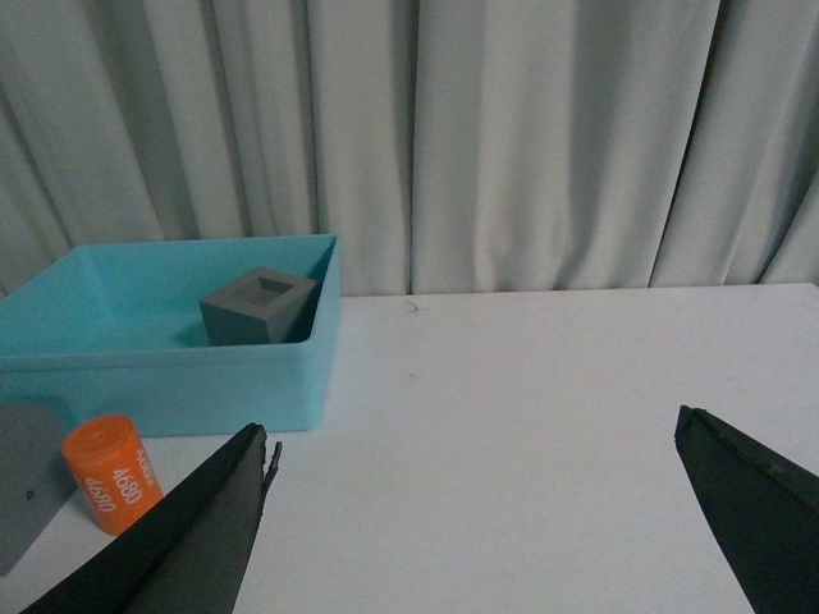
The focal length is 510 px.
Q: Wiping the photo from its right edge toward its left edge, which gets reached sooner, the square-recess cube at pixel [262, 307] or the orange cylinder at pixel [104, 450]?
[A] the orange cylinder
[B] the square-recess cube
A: B
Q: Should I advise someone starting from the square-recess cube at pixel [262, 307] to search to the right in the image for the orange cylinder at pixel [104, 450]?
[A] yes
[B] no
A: B
